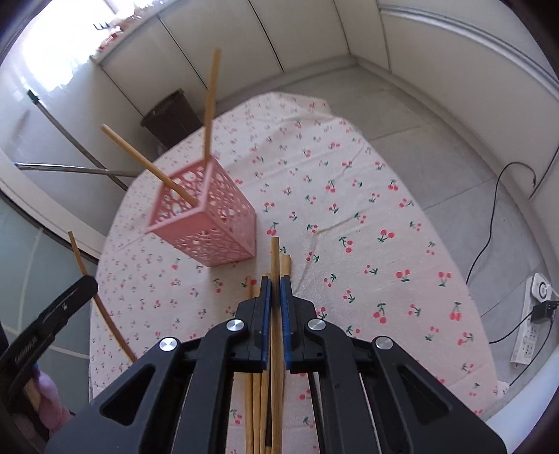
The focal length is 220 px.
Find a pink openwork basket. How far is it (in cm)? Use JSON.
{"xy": [216, 232], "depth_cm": 18.9}
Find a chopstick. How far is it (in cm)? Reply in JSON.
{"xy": [210, 100], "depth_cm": 16.2}
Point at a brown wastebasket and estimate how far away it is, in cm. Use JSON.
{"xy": [171, 120], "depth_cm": 77.7}
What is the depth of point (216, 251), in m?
0.223
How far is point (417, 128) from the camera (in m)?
0.560
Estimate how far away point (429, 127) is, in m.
0.543
